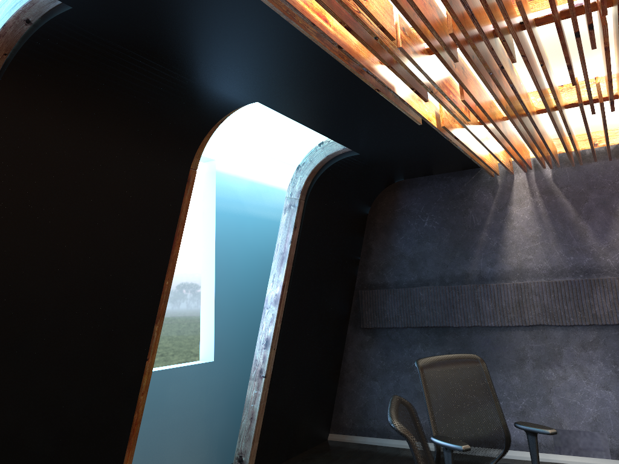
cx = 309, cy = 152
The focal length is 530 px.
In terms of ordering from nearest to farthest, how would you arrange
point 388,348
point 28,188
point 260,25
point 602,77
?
1. point 260,25
2. point 28,188
3. point 602,77
4. point 388,348

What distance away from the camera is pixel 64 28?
276cm

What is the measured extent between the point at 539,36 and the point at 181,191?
2.68 metres

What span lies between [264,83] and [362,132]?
138 centimetres

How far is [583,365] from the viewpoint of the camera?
529cm

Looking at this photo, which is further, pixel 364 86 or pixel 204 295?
pixel 204 295

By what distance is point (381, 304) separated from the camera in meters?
6.46

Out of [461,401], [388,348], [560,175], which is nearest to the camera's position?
[461,401]

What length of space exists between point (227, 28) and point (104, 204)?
148cm

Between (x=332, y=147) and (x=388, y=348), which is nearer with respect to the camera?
(x=332, y=147)

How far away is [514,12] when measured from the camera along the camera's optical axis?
287cm

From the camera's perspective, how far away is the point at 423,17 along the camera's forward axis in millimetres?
2564

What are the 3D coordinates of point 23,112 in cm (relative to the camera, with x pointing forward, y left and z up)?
(295, 159, 22)

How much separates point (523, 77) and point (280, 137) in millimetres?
2826

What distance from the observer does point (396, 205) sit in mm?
6675

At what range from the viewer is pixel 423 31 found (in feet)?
9.03

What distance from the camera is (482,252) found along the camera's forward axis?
603 centimetres

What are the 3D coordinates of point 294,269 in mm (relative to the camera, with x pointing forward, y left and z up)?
(5460, 153, -1208)

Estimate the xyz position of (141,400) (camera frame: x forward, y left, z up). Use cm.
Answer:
(389, 123, -182)

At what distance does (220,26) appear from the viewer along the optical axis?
111 inches

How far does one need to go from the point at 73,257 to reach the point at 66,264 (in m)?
0.06

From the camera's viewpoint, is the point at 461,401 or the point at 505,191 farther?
the point at 505,191

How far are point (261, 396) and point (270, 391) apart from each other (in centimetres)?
12
